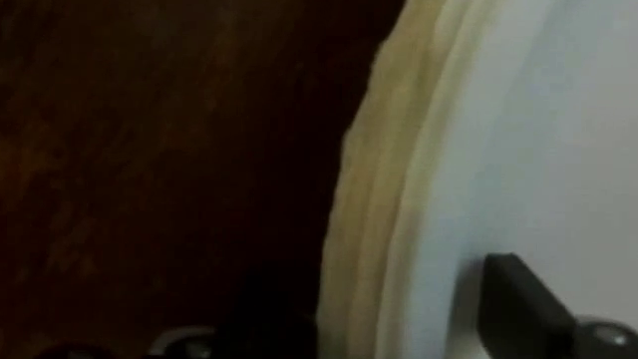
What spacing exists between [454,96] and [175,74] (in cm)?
5.4

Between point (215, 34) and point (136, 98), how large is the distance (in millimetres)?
21

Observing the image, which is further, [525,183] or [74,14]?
[525,183]

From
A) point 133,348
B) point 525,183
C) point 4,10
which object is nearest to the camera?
point 4,10

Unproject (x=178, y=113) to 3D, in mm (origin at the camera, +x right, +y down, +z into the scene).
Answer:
(-29, -13, 147)

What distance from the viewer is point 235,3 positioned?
0.487ft

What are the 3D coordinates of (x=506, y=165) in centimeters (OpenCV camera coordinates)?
(4.3, -0.3, 17.5)

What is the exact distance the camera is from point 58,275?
0.464 ft

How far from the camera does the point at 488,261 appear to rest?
0.528ft

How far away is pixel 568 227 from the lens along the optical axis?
19.0 cm

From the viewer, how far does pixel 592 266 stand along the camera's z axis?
197 mm

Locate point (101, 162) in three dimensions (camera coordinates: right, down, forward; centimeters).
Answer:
(-4.3, -0.3, 14.1)

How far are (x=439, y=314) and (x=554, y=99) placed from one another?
6.5 cm

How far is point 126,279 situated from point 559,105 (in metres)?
0.11

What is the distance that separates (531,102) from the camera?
17.5 cm

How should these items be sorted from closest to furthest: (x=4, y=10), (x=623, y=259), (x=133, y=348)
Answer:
(x=4, y=10)
(x=133, y=348)
(x=623, y=259)

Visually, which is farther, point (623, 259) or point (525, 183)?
point (623, 259)

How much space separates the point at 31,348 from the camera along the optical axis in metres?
0.14

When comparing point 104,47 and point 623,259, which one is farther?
point 623,259

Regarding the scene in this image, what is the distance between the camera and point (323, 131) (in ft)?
0.54

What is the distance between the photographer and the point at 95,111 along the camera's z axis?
138 millimetres
